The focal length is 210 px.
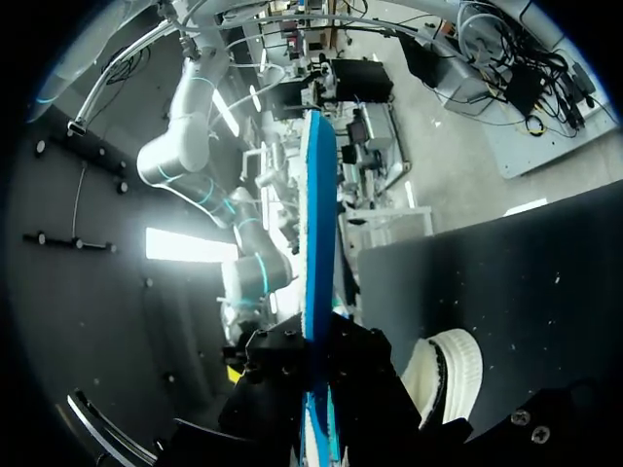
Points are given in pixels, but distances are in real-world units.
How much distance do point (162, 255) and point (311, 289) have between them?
2209mm

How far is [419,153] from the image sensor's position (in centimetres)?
136.3

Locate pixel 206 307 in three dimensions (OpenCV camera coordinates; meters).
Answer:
(-2.123, 1.304, 3.377)

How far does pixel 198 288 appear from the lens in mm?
3199

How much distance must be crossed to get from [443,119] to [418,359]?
1.359 meters

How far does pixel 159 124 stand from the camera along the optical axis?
2014mm

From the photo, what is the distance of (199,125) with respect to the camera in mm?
362

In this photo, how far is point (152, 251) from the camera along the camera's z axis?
1.497m

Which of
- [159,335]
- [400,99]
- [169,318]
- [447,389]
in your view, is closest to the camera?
[447,389]

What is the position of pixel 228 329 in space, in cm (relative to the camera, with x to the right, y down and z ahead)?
(-18.9, 18.9, 37.7)

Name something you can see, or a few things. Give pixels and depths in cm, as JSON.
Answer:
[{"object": "insole", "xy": [316, 224], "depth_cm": 7.5}]

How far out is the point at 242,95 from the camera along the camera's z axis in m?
3.898

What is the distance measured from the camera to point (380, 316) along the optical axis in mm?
476

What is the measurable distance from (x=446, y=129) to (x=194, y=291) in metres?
3.962

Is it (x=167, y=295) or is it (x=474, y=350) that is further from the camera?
(x=167, y=295)

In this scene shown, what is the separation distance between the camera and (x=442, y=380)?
123 millimetres

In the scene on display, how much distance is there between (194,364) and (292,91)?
422.6 centimetres

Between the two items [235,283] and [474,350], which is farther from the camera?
[235,283]
